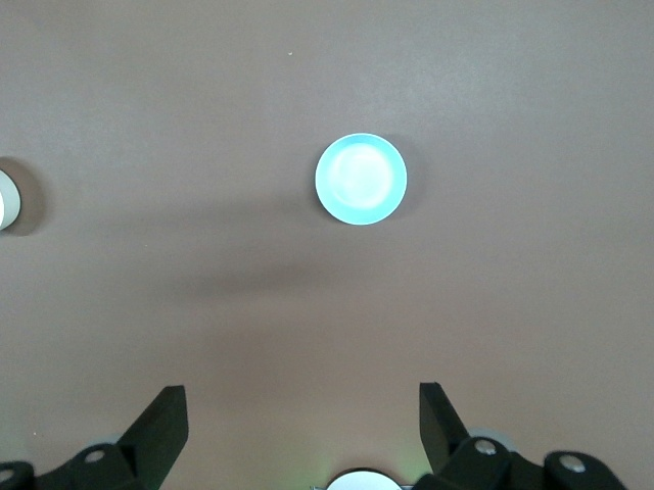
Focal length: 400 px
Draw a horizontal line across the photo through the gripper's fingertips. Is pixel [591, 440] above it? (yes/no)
No.
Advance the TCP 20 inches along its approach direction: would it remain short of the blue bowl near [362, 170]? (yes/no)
No.
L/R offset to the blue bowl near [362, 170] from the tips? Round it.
6 centimetres right.
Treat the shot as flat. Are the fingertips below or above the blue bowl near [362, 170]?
Below.
